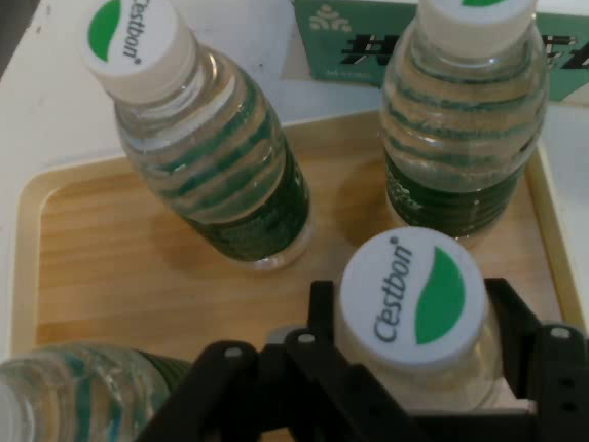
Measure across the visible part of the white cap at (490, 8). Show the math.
Real size ≈ 3.0 cm
Edges: (418, 8), (535, 8)
Apparent size = 535 − 418 = 117 px
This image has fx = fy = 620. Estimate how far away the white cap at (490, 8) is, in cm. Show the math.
Distance = focal length × real size ÷ apparent size = 620 × 3.0 ÷ 117 = 15.9 cm
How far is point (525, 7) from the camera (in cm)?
16.5
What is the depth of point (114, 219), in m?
0.386
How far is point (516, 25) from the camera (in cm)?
16.9
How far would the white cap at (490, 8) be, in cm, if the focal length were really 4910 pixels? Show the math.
Distance = focal length × real size ÷ apparent size = 4910 × 3.0 ÷ 117 = 125.9 cm
